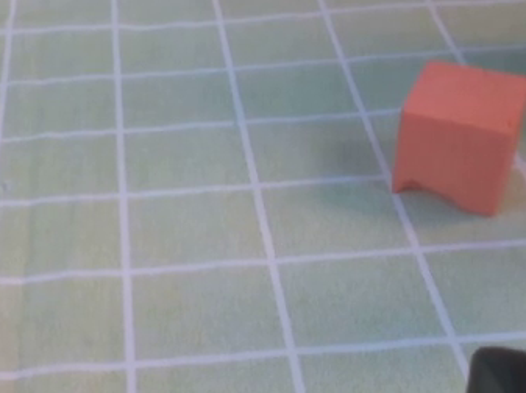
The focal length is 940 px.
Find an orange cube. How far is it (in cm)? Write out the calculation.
Position in the image: (462, 133)
Opposite edges: (442, 197), (474, 67)
Span in the image = sqrt((474 - 442)^2 + (197 - 67)^2) = 134 px
Real span ≈ 4.6 cm
Distance from the camera = focal length * real span / span in the image = 940 * 4.6 / 134 = 32.3 cm
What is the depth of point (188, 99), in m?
0.381
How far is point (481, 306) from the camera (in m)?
0.290
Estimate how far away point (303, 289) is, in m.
0.299
